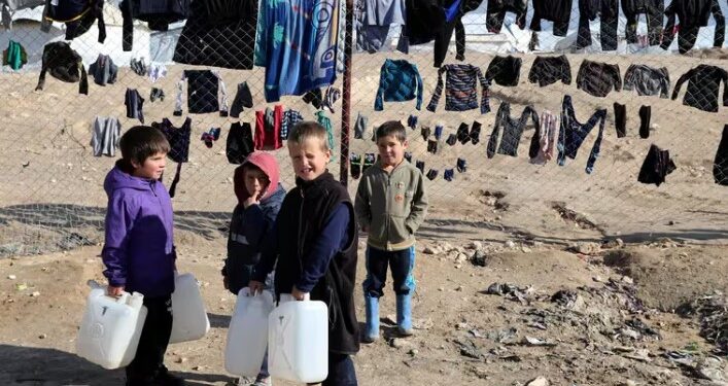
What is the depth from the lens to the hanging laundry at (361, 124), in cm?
922.7
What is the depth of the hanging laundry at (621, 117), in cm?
807.8
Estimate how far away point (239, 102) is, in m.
7.770
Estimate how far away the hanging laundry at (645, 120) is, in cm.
808.6
